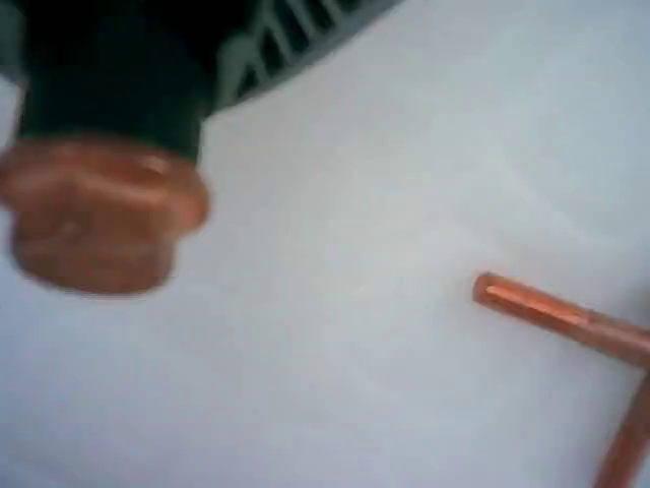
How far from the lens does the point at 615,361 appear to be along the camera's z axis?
209mm

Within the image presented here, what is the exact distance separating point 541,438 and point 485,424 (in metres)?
0.023

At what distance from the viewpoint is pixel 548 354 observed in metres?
0.213

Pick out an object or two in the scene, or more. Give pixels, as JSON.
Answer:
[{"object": "matte black cylindrical sleeve", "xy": [103, 102]}]

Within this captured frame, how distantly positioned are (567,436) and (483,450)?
0.120ft

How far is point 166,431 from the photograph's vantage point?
0.671ft

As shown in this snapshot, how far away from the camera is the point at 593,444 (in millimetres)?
194

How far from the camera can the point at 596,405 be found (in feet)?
0.662

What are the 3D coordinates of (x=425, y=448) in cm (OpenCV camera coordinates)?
(3.8, 8.7, 19.7)

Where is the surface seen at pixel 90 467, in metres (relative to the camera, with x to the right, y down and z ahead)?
(-0.107, 0.097, 0.199)

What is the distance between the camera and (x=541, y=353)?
0.213m

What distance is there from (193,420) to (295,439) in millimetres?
47

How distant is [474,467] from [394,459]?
3.3 centimetres

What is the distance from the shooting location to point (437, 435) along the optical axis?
7.84 inches

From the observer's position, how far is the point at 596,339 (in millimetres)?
213
